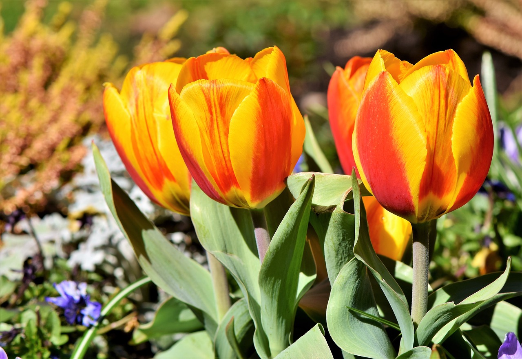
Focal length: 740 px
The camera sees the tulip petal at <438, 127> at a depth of 27.9 centimeters.
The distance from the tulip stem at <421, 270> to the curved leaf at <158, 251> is 13.8 centimeters.
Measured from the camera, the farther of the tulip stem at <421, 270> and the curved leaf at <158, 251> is the curved leaf.
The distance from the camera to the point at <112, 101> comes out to 33.6 centimeters.
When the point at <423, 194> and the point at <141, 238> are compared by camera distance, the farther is the point at <141, 238>.
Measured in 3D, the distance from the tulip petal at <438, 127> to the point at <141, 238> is 16.8 centimeters.
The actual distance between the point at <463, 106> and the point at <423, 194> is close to 3.6 centimeters.
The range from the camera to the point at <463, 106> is 27.6 centimeters.
